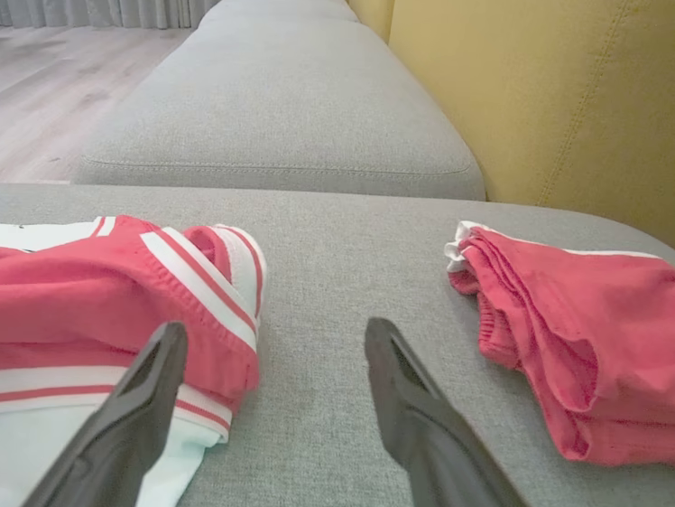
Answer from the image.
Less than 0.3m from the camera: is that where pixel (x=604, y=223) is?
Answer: nope
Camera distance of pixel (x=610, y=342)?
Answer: 0.209m
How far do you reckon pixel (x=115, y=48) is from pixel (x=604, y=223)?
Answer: 2.961m
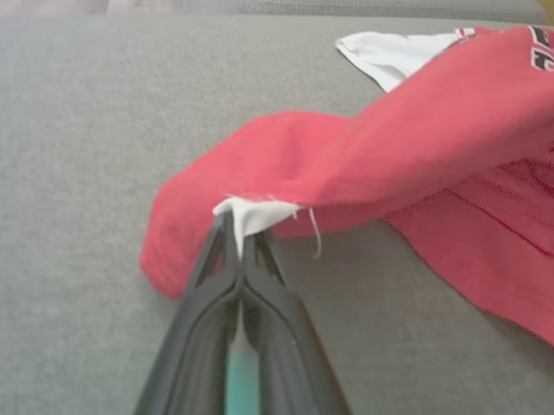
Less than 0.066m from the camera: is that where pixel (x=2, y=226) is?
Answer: nope
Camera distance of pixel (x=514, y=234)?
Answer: 0.195m
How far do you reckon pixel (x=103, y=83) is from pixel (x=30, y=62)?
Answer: 0.064m
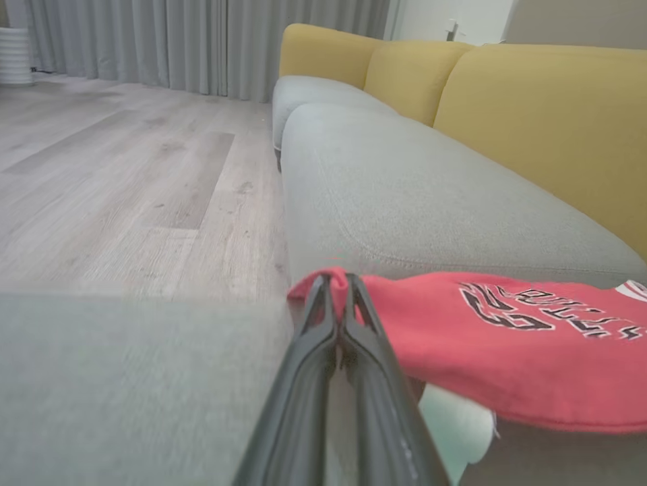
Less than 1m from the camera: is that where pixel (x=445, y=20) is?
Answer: nope
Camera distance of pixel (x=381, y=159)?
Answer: 0.662m
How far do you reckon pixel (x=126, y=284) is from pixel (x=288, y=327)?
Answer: 0.697m
